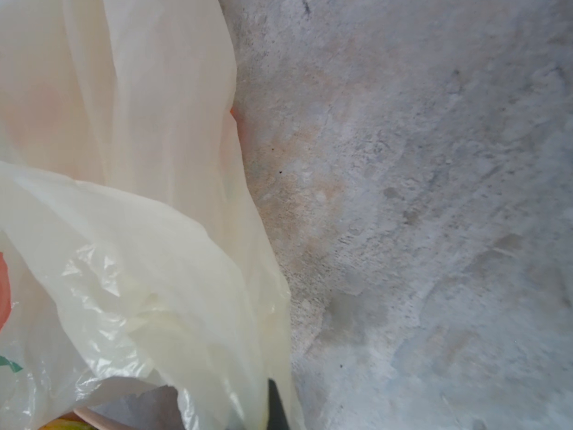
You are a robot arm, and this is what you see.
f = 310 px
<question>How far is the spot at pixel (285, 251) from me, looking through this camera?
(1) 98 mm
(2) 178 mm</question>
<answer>(2) 178 mm</answer>
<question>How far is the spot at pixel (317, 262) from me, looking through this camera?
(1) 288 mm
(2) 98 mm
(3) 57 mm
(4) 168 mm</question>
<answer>(4) 168 mm</answer>
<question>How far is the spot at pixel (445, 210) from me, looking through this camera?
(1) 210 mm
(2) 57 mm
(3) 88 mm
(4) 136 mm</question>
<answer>(4) 136 mm</answer>
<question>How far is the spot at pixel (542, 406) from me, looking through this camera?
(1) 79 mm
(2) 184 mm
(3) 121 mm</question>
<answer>(3) 121 mm</answer>
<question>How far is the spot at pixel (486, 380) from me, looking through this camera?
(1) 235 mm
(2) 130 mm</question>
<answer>(2) 130 mm</answer>
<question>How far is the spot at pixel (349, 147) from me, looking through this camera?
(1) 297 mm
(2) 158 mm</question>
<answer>(2) 158 mm</answer>
